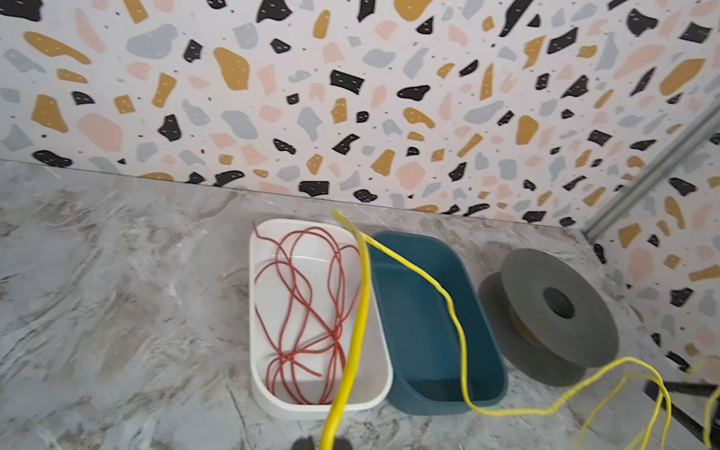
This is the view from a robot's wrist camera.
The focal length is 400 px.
The distance from the camera to the surface at (x=363, y=424) is 0.477 meters.
Relative to the camera, the surface at (x=182, y=225) sits at a depth of 0.559 meters.
Looking at the surface at (x=201, y=239) and the surface at (x=94, y=428), the one further back is the surface at (x=201, y=239).
Of the surface at (x=161, y=17) and the surface at (x=55, y=146), the one in front from the camera's view is the surface at (x=161, y=17).
The distance between the lens and the surface at (x=632, y=97) is 0.733 meters.
A string stretched from the surface at (x=201, y=239) to the surface at (x=94, y=428) would measure 0.252 meters.
